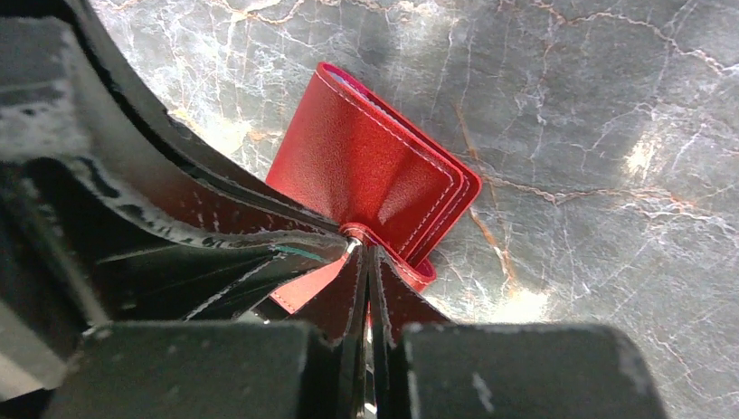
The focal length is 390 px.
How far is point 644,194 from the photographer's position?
0.122 metres

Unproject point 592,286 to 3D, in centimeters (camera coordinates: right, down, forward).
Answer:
(7.9, 2.7, 13.6)

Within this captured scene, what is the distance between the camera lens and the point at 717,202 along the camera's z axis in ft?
0.372

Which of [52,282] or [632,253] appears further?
[632,253]

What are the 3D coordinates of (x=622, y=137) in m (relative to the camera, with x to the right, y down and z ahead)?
(0.079, -0.023, 0.120)

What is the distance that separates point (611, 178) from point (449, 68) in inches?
2.59

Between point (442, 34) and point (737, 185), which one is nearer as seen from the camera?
point (737, 185)

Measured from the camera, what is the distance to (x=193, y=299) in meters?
0.108

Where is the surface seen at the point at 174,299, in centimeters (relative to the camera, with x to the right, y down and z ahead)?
(-5.3, 2.4, 10.6)

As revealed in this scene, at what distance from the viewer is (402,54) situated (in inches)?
5.76

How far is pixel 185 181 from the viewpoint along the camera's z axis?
3.23 inches

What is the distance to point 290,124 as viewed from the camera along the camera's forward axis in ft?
0.543

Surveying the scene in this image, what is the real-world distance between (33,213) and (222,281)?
68 mm

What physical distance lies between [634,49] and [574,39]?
0.055ft

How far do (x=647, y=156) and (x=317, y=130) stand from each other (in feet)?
0.378

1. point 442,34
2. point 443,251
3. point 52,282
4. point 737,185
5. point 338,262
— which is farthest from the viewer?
point 338,262

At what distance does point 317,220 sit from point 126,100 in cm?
7.4

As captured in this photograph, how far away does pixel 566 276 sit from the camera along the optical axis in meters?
0.139

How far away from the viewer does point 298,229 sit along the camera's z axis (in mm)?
120

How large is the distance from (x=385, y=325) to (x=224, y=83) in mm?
162

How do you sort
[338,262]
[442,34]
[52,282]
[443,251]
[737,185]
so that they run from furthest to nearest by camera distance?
1. [338,262]
2. [443,251]
3. [442,34]
4. [737,185]
5. [52,282]

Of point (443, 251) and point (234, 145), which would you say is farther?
point (234, 145)

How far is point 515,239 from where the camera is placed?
145 mm
